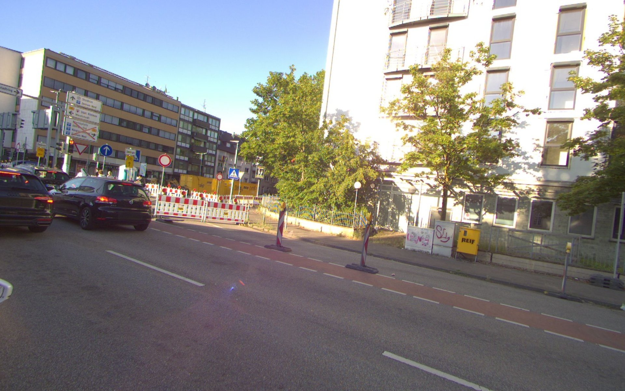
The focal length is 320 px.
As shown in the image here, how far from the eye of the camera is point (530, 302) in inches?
292

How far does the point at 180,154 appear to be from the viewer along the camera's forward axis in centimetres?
6960

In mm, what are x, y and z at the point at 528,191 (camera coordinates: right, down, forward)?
(11109, -659, 16598)

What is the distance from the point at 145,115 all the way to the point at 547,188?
65351 mm

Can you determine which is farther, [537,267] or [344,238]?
[344,238]

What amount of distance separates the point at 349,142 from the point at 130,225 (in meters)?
11.6

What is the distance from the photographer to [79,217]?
9.10m

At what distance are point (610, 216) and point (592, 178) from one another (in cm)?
322

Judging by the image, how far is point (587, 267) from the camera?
38.9 ft

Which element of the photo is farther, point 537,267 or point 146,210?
point 537,267

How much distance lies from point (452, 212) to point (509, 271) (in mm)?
5008

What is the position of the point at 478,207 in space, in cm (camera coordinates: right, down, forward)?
(915, 18, 1785)

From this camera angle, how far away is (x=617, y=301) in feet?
28.8

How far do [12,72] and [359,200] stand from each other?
6206 centimetres

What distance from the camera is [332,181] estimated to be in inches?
681

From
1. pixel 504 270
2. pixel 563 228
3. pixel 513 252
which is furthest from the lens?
pixel 563 228

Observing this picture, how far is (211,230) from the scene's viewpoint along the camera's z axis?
13.1 meters

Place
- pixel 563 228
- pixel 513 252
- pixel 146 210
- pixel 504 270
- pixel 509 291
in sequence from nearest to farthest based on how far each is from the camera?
1. pixel 509 291
2. pixel 146 210
3. pixel 504 270
4. pixel 513 252
5. pixel 563 228

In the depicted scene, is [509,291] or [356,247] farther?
[356,247]

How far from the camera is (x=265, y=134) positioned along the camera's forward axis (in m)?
18.9

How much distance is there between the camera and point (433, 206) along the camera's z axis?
18.9 m

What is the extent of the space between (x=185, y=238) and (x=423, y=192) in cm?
1415

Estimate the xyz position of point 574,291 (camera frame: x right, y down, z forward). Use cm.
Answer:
(758, 246, 936)
